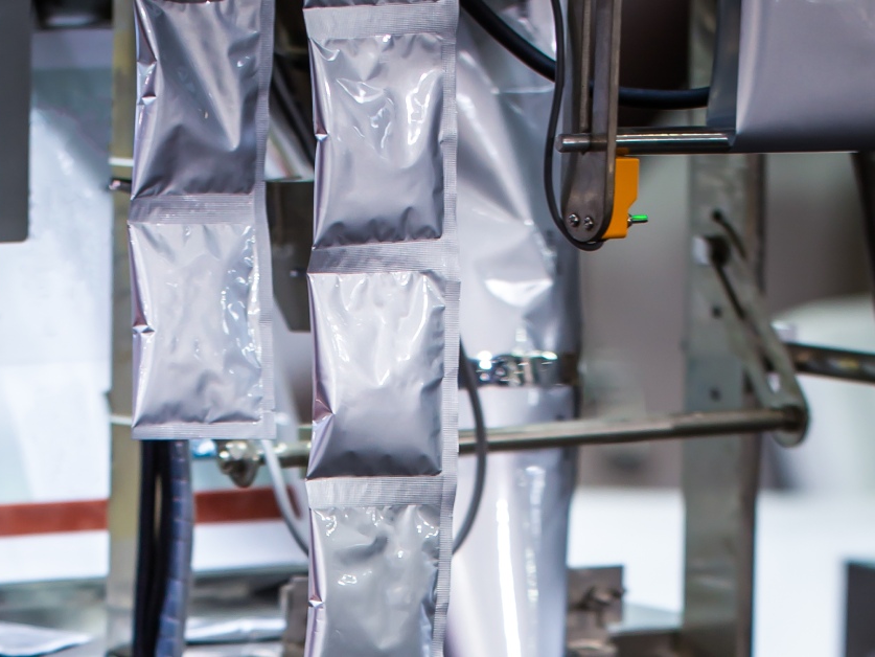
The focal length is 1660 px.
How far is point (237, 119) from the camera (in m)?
0.717
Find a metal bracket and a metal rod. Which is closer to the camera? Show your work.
Metal bracket: at (751, 331), depth ≈ 96.8 cm
Metal rod: at (600, 431), depth ≈ 84.0 cm
Comparison: 84.0 < 96.8
Closer: metal rod
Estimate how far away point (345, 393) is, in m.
0.692
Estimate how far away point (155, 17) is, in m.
0.716
